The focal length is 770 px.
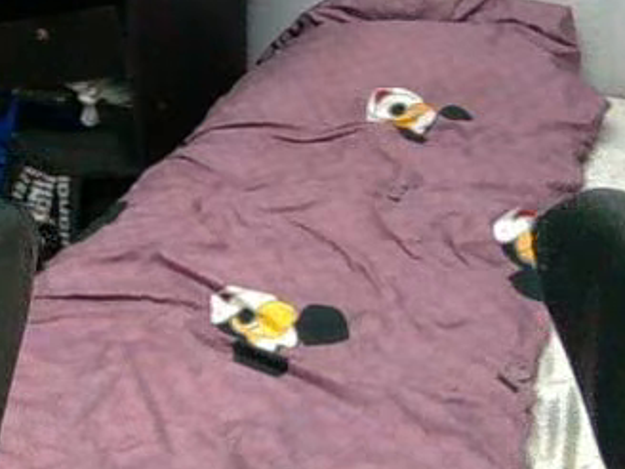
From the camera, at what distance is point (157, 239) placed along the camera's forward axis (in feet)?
2.66

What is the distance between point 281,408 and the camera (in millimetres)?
621

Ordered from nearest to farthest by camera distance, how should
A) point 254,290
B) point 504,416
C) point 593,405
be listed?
1. point 593,405
2. point 504,416
3. point 254,290

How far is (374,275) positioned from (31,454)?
1.152 ft

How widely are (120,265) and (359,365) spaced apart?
27.0cm

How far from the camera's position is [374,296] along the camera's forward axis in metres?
0.74

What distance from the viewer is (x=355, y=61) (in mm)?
1100

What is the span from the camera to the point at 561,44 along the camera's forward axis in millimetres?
1127

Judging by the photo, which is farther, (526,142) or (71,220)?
(71,220)

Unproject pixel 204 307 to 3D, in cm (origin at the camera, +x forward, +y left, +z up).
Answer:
(72.4, 10.1, -6.8)

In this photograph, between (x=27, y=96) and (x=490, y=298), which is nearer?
(x=490, y=298)

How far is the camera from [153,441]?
1.944 feet

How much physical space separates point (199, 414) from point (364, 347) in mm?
157

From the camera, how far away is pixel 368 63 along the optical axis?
110.0 cm

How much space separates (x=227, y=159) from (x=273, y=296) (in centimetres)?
26.6

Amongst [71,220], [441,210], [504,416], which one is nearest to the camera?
[504,416]

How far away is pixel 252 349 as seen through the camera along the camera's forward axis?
0.68 meters

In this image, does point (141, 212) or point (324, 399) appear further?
point (141, 212)

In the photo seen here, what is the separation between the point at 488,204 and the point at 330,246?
0.594ft

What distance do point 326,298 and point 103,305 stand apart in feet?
0.69

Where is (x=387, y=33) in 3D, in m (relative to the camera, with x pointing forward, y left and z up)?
(1.145, -0.110, 0.297)

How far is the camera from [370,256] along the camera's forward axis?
790 mm

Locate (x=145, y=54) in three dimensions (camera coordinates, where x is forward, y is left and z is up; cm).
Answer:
(112.2, 24.7, 26.7)
